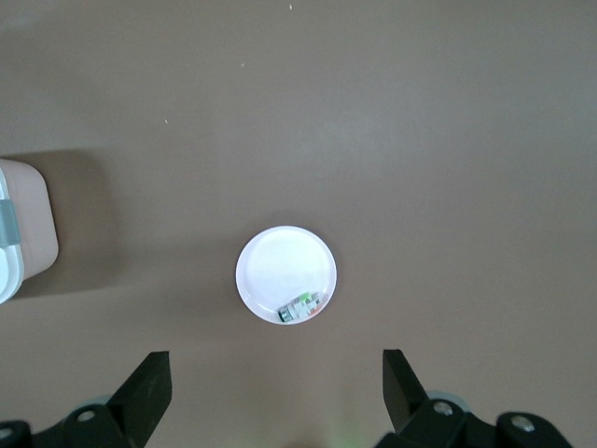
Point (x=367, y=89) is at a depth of 64.0 centimetres.
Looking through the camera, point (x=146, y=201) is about 65.3 centimetres away.
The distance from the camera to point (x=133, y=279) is 67.1 centimetres.
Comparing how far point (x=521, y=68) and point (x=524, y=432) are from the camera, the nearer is point (x=524, y=432).
